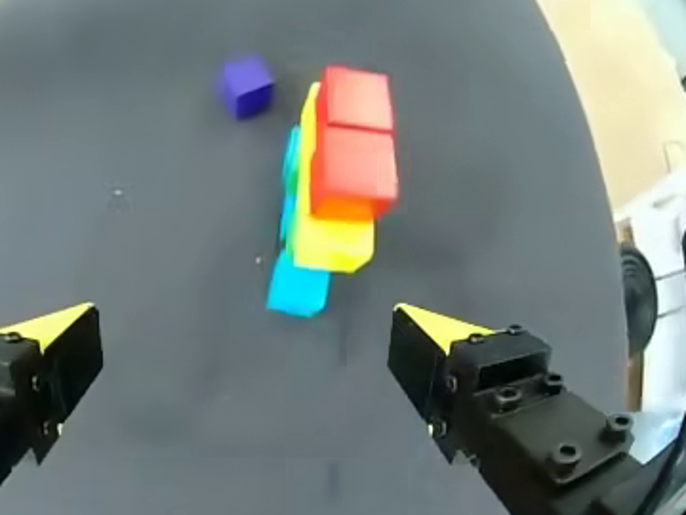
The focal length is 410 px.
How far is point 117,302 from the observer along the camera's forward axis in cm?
22.2

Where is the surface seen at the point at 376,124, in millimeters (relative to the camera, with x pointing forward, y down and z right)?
(159, -54, 15)

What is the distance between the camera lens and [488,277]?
296 millimetres

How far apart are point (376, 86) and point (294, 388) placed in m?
0.177

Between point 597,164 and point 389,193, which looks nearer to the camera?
point 389,193

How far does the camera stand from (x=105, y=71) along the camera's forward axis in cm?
25.4

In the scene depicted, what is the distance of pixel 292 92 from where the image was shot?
29.3cm

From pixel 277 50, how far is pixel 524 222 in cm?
25.6

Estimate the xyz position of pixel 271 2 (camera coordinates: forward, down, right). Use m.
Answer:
(0.314, -0.233, -0.059)

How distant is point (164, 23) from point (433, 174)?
26.3 centimetres

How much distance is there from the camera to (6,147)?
0.217m

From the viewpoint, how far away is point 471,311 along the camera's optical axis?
285mm

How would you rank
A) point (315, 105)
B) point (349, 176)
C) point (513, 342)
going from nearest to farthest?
1. point (513, 342)
2. point (349, 176)
3. point (315, 105)

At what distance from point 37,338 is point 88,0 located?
14.40 inches

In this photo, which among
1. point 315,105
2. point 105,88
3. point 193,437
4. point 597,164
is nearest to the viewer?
point 315,105

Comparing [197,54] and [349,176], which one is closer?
[349,176]

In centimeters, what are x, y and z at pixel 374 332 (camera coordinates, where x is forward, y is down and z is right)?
(26.2, 5.0, 2.1)

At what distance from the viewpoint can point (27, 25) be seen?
0.791 ft

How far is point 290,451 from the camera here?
0.750ft

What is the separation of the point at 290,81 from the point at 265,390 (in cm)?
22.9

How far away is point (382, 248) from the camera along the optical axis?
0.278 metres

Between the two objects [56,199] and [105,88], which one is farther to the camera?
[105,88]

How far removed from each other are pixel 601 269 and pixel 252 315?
1.038 feet
